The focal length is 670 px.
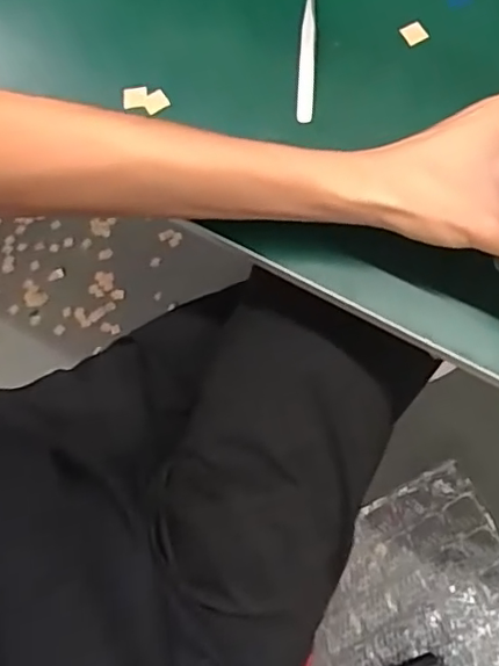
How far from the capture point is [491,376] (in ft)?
1.205

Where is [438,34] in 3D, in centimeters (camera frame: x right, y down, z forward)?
(12.9, -20.8, 42.6)

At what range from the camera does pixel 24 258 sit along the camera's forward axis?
1296 millimetres

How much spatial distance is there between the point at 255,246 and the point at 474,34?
8.45 inches

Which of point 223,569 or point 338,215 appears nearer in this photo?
point 338,215

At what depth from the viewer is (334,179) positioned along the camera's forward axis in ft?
1.115

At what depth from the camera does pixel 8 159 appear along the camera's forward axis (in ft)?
1.214

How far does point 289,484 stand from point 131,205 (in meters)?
0.207

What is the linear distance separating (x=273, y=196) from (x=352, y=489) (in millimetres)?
236

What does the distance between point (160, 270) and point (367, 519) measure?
0.559 m

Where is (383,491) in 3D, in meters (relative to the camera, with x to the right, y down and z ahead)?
(0.207, 0.234, 1.034)

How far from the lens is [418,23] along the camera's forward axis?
42.4 cm

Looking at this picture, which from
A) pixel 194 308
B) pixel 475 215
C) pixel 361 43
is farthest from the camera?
pixel 194 308

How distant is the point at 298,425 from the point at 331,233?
0.485 ft

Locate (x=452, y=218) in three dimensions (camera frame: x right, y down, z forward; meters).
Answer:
(0.099, -0.056, 0.313)

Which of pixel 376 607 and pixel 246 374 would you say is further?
pixel 376 607

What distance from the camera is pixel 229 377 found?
1.669 feet

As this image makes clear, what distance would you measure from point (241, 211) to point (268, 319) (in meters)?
0.153

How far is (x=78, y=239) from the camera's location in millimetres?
1287

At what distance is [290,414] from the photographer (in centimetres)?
47.6

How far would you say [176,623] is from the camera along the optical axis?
1.562 feet

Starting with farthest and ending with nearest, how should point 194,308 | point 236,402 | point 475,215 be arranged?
point 194,308, point 236,402, point 475,215
